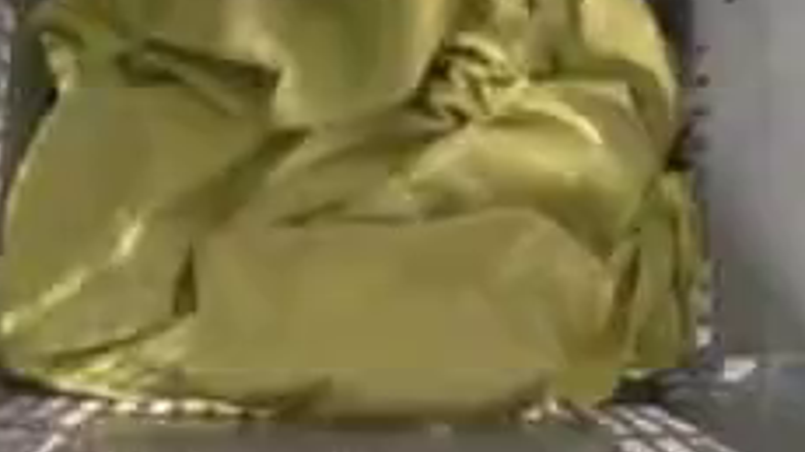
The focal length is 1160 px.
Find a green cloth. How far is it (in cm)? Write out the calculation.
Location: (348, 215)
Edges: (15, 182), (684, 182)
Apparent size = 684 - 15 = 669 px
Physical size: about 29.7 cm
Distance = focal length * physical size / apparent size = 1160 * 29.7 / 669 = 51.5 cm
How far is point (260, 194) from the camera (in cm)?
51.6
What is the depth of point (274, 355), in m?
0.488
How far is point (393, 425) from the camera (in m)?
0.491
